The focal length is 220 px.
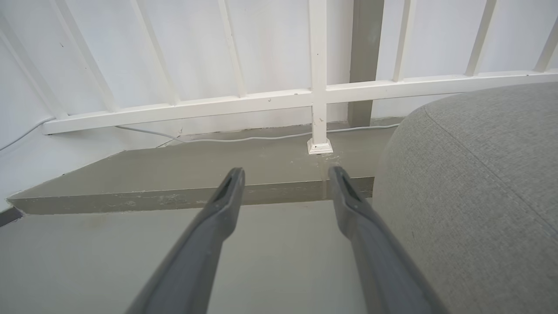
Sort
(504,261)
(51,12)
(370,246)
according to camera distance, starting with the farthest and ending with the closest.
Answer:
1. (51,12)
2. (504,261)
3. (370,246)

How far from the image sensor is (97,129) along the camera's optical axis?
74.9 cm

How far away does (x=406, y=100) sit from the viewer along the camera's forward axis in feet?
2.532

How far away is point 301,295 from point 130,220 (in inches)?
20.89

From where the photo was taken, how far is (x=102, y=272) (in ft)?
1.597

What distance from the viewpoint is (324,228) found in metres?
0.514

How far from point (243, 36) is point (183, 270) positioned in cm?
79.8

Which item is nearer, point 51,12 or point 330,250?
point 330,250

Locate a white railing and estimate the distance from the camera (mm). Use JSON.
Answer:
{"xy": [318, 87], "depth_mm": 554}

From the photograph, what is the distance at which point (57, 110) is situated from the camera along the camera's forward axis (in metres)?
0.628

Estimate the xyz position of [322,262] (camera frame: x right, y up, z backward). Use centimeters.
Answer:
(9.2, -22.2, -44.6)

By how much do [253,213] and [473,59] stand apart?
68.4cm

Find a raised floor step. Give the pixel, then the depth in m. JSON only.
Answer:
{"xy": [187, 192], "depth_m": 0.592}

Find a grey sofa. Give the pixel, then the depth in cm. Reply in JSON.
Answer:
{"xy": [479, 183], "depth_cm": 17.6}

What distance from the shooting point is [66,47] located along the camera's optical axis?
617mm

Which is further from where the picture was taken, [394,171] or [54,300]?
[54,300]

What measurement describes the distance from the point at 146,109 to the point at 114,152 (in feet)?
1.145

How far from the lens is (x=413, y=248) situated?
0.244 m

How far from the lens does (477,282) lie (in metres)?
0.155

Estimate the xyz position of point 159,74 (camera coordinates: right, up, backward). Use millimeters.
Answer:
(-314, 217, -560)
